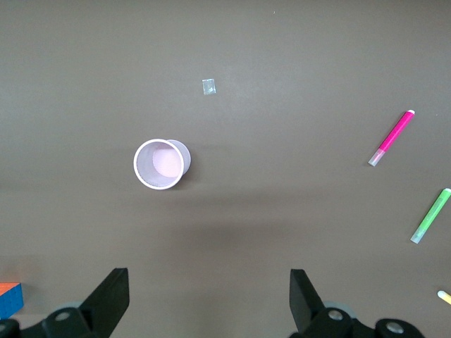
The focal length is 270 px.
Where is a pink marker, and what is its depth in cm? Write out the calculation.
Location: (409, 114)
Endpoints: (370, 165), (412, 110)
Size in pixels = √((412 - 370)² + (165 - 110)²) = 69 px
Physical size ≈ 13.0 cm
Depth = focal length × physical size / size in pixels = 270 × 13.0 / 69 = 50.9 cm
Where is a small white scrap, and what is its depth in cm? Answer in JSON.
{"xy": [208, 84], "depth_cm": 54.0}
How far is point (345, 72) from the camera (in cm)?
52.7
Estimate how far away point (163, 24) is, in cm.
52.4
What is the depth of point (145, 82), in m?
0.544
